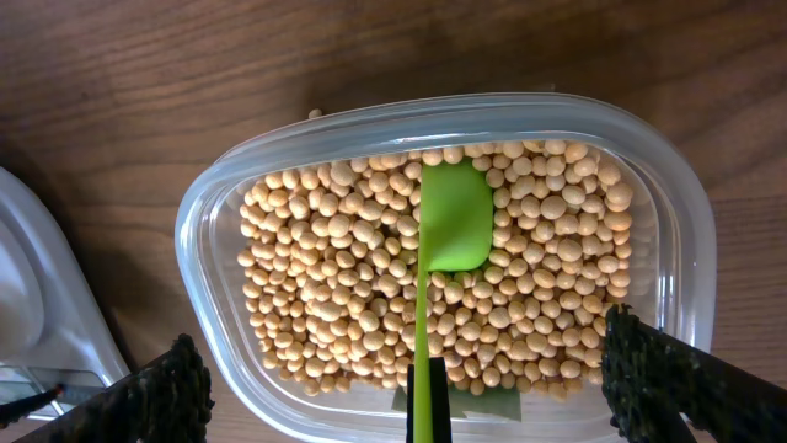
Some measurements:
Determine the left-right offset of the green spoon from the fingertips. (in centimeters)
2.2 to the right
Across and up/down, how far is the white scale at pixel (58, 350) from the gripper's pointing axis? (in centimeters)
22.3 to the left, 11.9 down
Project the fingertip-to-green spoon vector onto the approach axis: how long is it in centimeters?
4.5
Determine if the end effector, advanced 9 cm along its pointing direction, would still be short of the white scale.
yes
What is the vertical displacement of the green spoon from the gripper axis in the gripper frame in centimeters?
0.9 up
